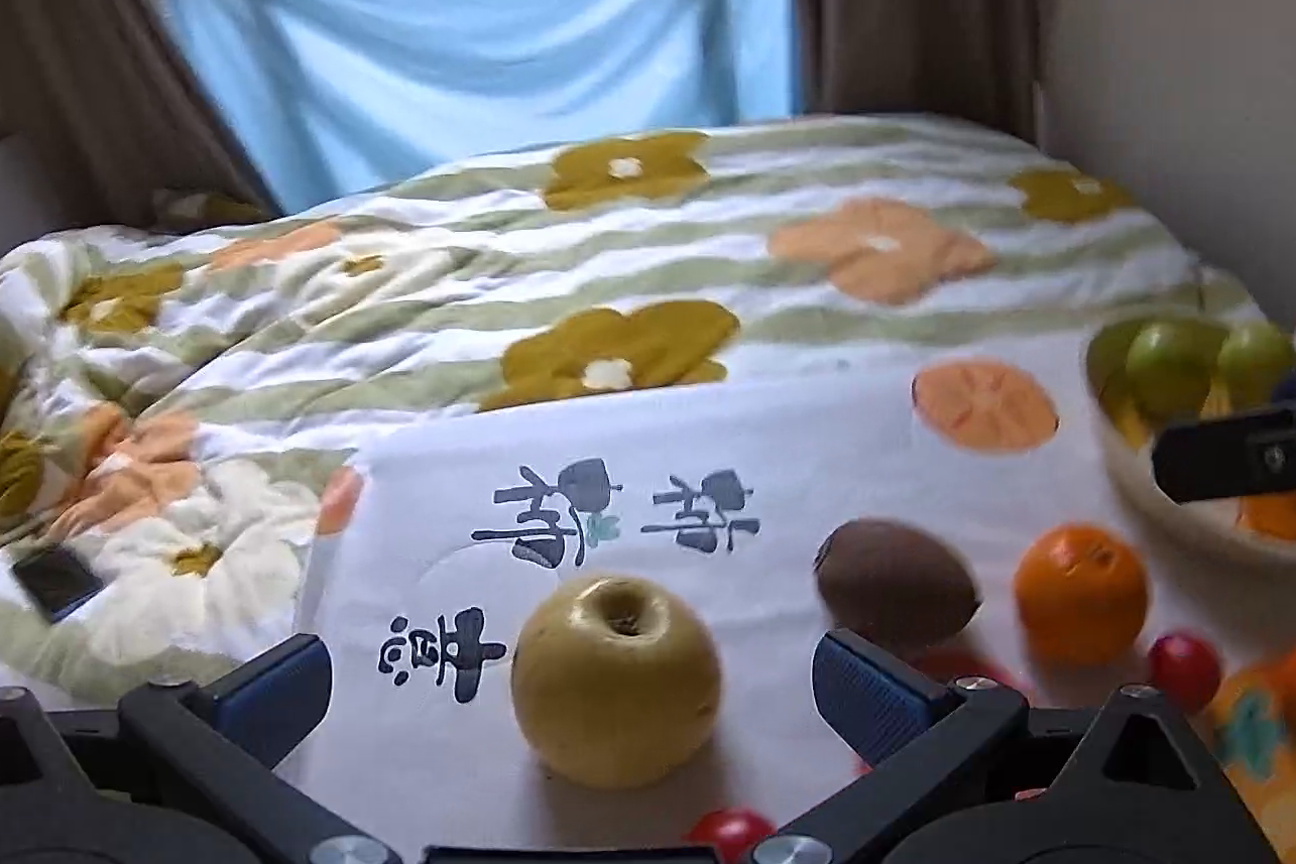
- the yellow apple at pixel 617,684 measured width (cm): 7.0
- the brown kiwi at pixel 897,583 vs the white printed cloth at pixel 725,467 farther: white printed cloth
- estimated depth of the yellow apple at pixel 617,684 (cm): 22.8
